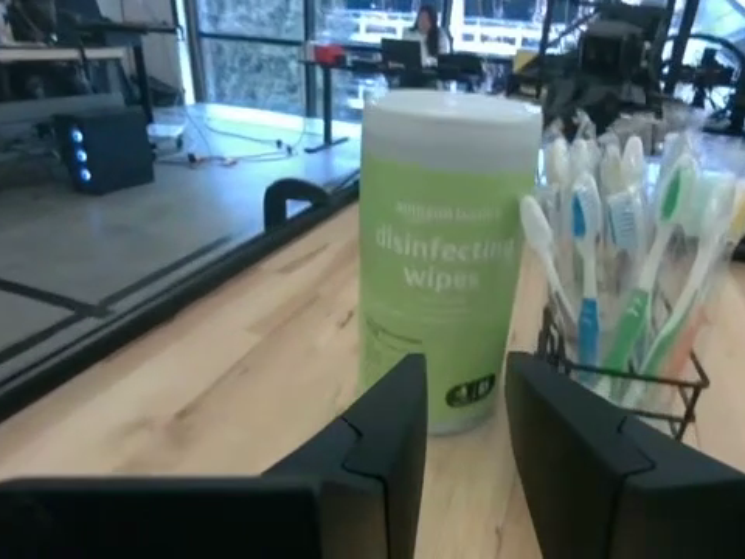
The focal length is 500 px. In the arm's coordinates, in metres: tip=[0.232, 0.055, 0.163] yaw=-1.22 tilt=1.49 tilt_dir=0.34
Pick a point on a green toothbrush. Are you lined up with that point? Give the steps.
Green toothbrush: at (634, 320)
Spot straight below the gripper: below the picture
Error right in the picture ≈ 0.098 m
Error up in the picture ≈ 0.129 m
Picture right, in the arm's axes = (cos(yaw), sin(yaw)) = (cos(-1.22), sin(-1.22)) = (0.344, -0.939)
Picture up, in the arm's axes = (-sin(yaw), cos(yaw)) = (0.939, 0.344)
Move = error right × picture right + error up × picture up = 0.098 × (0.344, -0.939) + 0.129 × (0.939, 0.344) = (0.155, -0.048) m
New position = tip + move = (0.232, 0.055) + (0.155, -0.048) = (0.387, 0.007) m
Distance to move = √(0.155² + (-0.048)²) = 0.162 m
Lined up (within 0.02 m)? 0.162 ≥ 0.02, so no
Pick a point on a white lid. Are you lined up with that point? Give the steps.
White lid: at (450, 131)
Spot straight below the gripper: below the picture
Error right in the picture ≈ 0.000 m
Error up in the picture ≈ 0.172 m
Picture right, in the arm's axes = (cos(yaw), sin(yaw)) = (cos(-1.22), sin(-1.22)) = (0.344, -0.939)
Picture up, in the arm's axes = (-sin(yaw), cos(yaw)) = (0.939, 0.344)
Move = error right × picture right + error up × picture up = 0.000 × (0.344, -0.939) + 0.172 × (0.939, 0.344) = (0.162, 0.059) m
New position = tip + move = (0.232, 0.055) + (0.162, 0.059) = (0.394, 0.114) m
Distance to move = √(0.162² + 0.059²) = 0.172 m
Lined up (within 0.02 m)? 0.172 ≥ 0.02, so no
